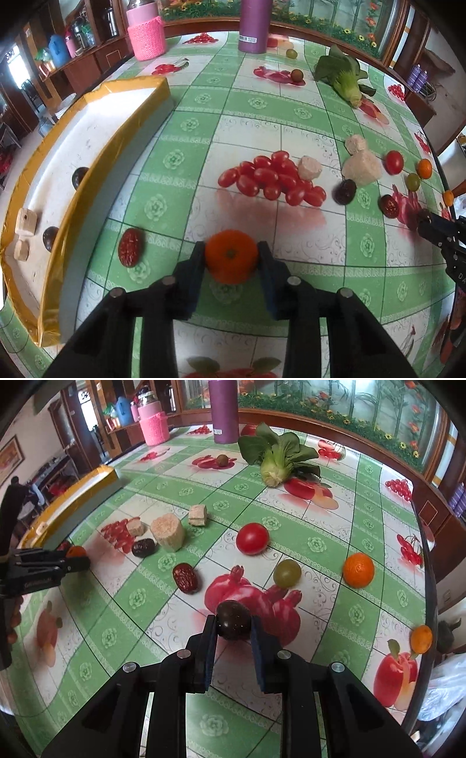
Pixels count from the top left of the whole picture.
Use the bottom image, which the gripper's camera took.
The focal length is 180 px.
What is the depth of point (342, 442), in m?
0.277
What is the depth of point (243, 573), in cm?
16.8
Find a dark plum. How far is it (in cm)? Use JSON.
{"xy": [233, 620], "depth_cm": 11.2}
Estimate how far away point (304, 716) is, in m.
0.041
